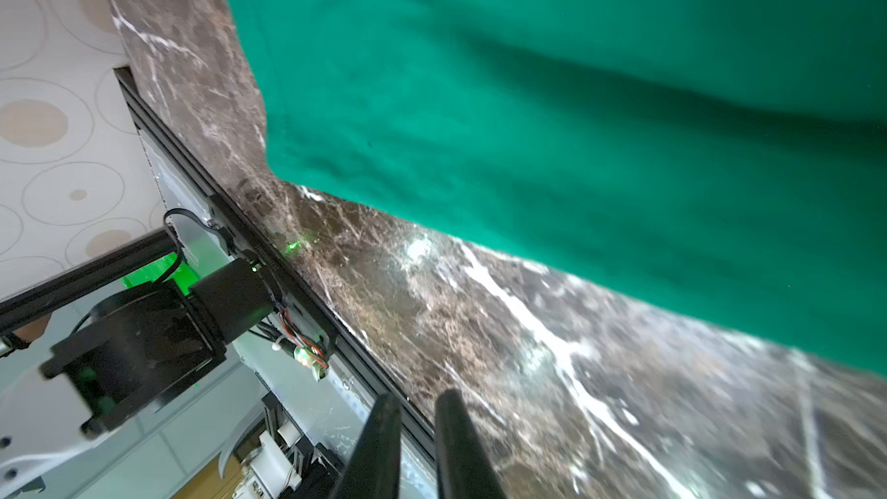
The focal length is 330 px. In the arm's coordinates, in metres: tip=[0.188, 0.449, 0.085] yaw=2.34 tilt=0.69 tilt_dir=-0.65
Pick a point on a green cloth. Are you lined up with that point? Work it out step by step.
Green cloth: pixel (612, 102)
Going straight down, the gripper lands at: (518, 281)
Error right in the image: about 0.017 m
Error up in the image: about 0.072 m
Image right, in the arm's axes = (cos(yaw), sin(yaw)) = (cos(2.34), sin(2.34)) = (-0.696, 0.718)
Image up, in the arm's axes = (-sin(yaw), cos(yaw)) = (-0.718, -0.696)
Move = error right * image right + error up * image up = 0.017 * (-0.696, 0.718) + 0.072 * (-0.718, -0.696) = (-0.064, -0.038) m
New position = tip + move = (0.188, 0.449) + (-0.064, -0.038) = (0.124, 0.411) m
Distance to move = sqrt((-0.064)^2 + (-0.038)^2) = 0.074 m
Lined up (within 0.02 m)? 0.074 >= 0.02, so no
